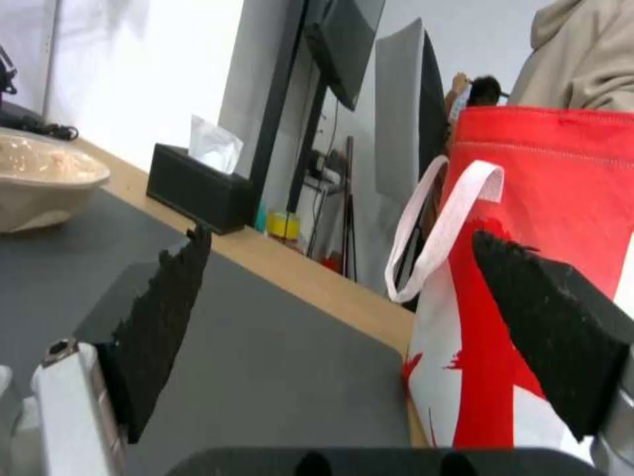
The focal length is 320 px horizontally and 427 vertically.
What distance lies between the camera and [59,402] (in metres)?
0.062

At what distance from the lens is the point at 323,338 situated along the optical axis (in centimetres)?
50.8

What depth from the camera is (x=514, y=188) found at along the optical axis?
0.812 ft

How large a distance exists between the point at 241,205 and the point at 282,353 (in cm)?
40.9

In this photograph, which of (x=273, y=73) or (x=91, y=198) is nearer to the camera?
(x=91, y=198)

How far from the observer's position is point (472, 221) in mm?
277

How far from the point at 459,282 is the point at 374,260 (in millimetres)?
2735

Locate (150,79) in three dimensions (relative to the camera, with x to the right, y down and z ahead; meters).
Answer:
(-0.465, -0.330, 0.891)

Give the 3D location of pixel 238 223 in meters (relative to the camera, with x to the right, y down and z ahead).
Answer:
(-0.191, -0.026, 0.785)

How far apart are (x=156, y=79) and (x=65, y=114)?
31.6cm

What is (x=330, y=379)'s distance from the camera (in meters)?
0.425

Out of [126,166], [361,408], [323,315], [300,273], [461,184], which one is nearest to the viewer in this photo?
[461,184]

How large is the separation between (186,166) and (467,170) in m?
0.612

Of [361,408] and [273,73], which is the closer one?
[361,408]

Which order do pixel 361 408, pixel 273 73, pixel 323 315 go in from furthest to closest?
pixel 273 73 > pixel 323 315 > pixel 361 408

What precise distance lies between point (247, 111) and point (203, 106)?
15.2cm

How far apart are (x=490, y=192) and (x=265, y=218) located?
94.1cm

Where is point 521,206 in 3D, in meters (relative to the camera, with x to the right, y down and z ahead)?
(0.156, -0.018, 0.244)

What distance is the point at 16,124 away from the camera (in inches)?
29.44

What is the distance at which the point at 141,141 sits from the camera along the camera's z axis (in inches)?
35.84

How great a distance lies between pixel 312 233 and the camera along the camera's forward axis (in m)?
1.958

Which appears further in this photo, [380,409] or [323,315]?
[323,315]

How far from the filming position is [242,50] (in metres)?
0.878
